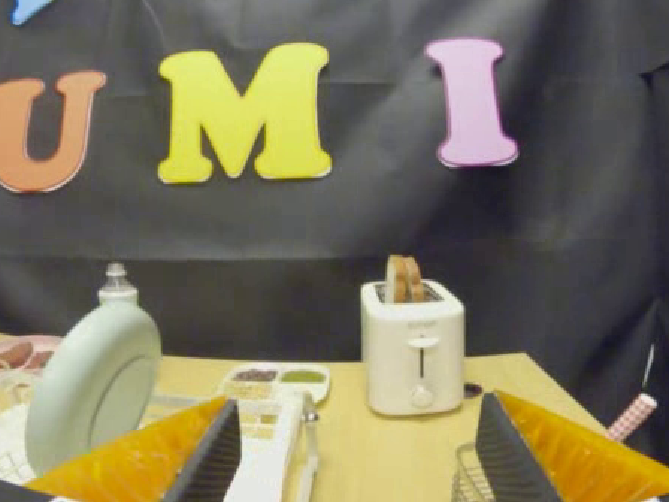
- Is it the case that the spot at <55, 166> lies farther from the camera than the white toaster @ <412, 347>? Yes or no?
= Yes.
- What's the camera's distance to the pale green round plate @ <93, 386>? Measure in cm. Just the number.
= 29.1
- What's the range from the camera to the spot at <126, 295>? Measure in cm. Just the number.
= 67.1
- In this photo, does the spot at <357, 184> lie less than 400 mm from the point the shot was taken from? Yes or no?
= No.
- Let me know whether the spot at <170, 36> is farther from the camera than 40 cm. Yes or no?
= Yes.
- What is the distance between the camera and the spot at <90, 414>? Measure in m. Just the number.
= 0.288
